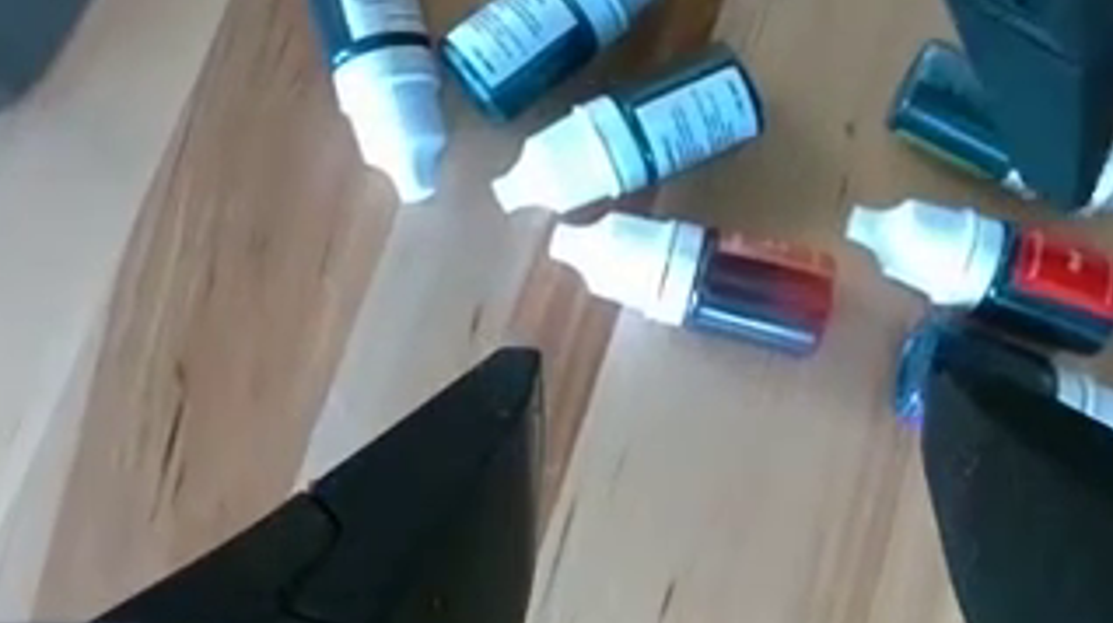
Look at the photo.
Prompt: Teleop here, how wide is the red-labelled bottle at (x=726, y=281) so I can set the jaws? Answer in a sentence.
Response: The real width of the red-labelled bottle at (x=726, y=281) is roughly 16 mm.

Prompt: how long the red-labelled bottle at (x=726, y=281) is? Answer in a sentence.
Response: Along its longest axis, the red-labelled bottle at (x=726, y=281) measures 49 mm.

